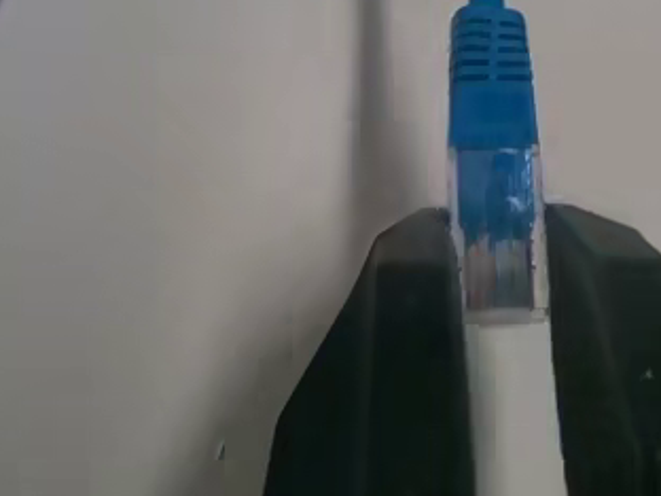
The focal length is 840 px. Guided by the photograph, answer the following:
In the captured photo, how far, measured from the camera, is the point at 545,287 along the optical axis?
92 millimetres

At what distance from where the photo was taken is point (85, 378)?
4.09 inches

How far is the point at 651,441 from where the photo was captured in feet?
0.203

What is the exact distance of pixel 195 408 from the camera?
0.105m

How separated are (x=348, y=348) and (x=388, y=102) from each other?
0.234 ft

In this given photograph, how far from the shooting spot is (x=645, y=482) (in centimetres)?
6.1

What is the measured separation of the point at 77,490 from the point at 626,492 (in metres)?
0.062

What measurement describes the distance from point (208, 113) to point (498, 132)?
46mm

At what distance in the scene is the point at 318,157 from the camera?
0.409ft

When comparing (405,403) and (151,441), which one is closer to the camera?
(405,403)

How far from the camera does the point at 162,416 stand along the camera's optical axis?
0.340 ft

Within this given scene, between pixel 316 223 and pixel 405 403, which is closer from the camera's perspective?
pixel 405 403

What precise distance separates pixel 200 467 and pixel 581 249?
0.051m

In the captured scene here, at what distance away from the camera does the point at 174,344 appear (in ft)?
0.352

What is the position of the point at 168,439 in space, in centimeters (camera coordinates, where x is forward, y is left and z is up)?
(10.3, 1.8, -2.2)

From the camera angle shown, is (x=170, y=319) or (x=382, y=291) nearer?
(x=382, y=291)

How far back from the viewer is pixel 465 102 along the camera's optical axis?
100 millimetres

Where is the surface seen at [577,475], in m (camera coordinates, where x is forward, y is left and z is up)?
(0.073, -0.021, -0.020)

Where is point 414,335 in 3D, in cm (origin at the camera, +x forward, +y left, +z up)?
(7.3, -0.7, -0.7)
